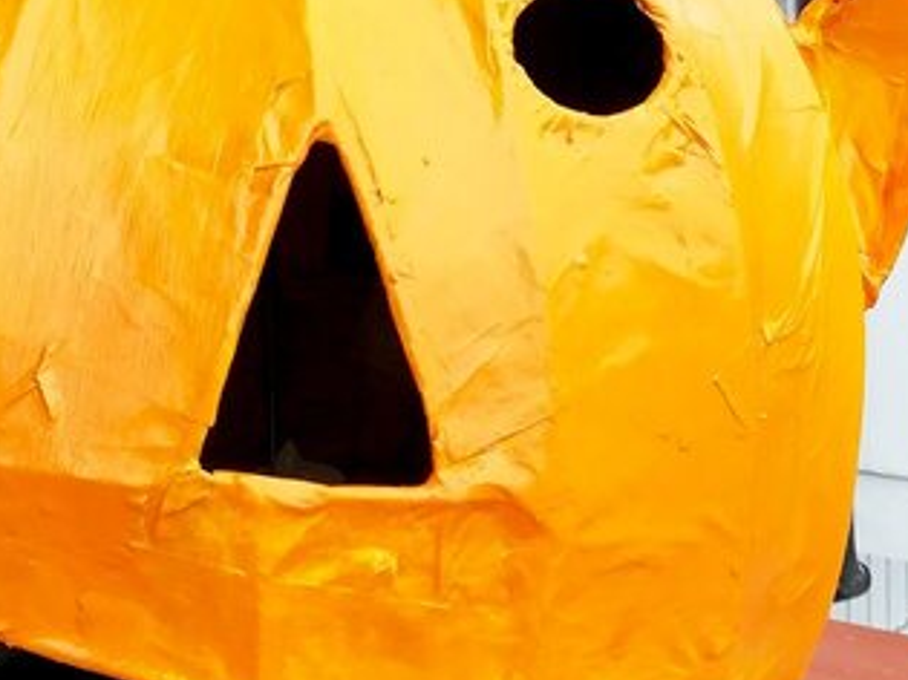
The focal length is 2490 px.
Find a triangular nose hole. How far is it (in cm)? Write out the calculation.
Location: (321, 355)
Edges: (315, 145), (324, 479)
Size in pixels = √((324 - 315)² + (479 - 145)²) = 334 px
True size ≈ 17.4 cm
Distance = focal length × true size / size in pixels = 2490 × 17.4 / 334 = 129.7 cm
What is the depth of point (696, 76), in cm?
111.5
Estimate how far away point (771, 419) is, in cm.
111.1
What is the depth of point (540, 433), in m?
1.041
